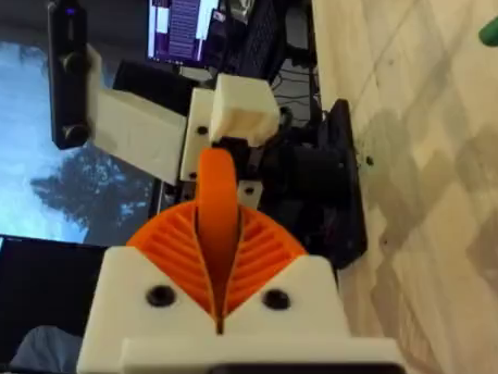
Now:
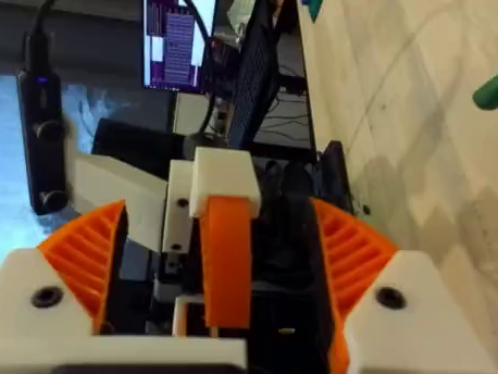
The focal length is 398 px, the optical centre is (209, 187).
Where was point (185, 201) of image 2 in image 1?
[204, 129]
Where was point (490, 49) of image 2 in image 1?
out of view
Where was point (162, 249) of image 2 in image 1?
[180, 178]
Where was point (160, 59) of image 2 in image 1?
[165, 30]
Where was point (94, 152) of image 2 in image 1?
[115, 88]
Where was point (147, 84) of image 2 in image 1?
[150, 56]
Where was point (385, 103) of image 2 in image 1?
[393, 59]
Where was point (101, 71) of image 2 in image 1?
[103, 42]
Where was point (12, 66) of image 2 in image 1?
[13, 31]
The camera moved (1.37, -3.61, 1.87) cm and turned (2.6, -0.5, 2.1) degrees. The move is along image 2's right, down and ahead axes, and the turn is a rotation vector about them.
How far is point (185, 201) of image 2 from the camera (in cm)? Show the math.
Same point in image 1: (204, 129)
Lens distortion: small
Corrected for the turn = (204, 129) rotated by (-2.6, 0.5, -2.1) degrees = (206, 147)
Disparity in y = 147 − 201 = -54 px
Pixels from centre = 147 − 187 = -40 px
Depth = (focal length × move down − pixels from centre × move ahead) / disparity = (398 × (-3.61) − (-40) × 1.87) / (-54) = (-1436.78 − (-74.8)) / (-54) = -1361.98 / (-54) = 25.2 cm
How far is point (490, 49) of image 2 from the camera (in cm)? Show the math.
Same point in image 1: out of view, so can't triangulate
Depth ≈ 25.1 cm
